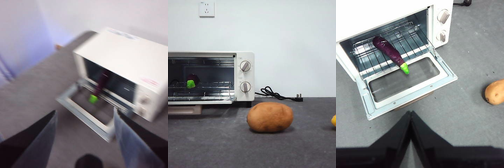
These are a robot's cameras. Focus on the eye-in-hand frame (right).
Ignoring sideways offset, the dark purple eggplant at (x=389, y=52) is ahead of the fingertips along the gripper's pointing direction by 14.6in.
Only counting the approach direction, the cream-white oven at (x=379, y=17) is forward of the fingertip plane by 13.7in.
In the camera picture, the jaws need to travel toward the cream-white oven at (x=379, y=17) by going up.
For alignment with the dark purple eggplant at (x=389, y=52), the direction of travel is left.
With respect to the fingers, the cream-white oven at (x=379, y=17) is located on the left.
